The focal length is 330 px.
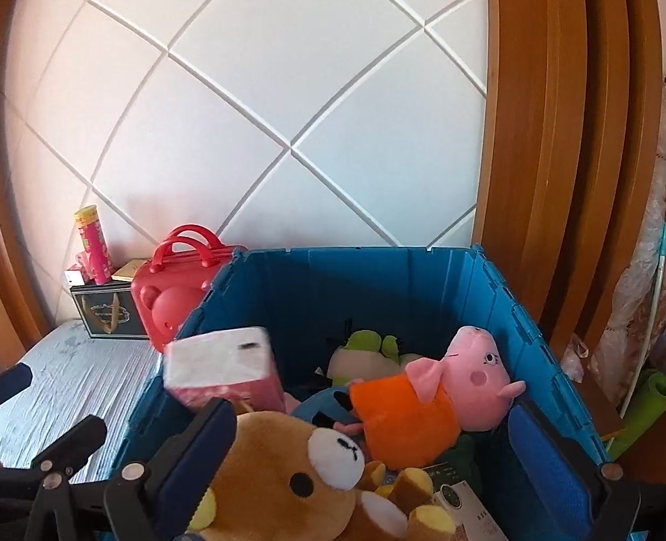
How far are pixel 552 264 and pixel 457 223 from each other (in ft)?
0.839

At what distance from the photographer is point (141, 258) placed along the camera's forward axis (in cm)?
82.4

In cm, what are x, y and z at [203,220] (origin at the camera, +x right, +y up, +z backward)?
(-32.5, 13.0, -78.1)

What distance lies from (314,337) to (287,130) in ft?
1.469

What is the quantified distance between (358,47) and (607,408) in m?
1.159

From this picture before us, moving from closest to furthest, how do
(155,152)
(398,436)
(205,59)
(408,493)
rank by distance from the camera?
(408,493) < (398,436) < (205,59) < (155,152)

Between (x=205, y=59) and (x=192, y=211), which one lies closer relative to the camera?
(x=205, y=59)

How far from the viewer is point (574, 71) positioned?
444mm

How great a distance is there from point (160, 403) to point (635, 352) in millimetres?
1271

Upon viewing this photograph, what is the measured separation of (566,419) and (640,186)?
2.413 ft

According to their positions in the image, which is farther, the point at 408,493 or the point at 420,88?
the point at 420,88

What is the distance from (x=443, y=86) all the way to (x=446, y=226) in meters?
0.345

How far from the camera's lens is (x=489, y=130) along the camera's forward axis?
58.6 cm

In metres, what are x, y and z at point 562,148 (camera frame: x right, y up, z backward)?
(0.457, 0.267, -0.526)

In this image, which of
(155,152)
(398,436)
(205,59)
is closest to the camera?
(398,436)

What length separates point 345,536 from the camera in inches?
6.04

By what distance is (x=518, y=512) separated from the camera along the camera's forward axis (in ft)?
0.755

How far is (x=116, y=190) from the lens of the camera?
0.735 meters

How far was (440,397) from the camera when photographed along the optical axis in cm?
30.7

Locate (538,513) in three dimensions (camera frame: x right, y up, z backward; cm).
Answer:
(18.6, -22.2, -19.9)

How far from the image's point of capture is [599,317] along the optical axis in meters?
0.716

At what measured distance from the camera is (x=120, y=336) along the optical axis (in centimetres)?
79.0
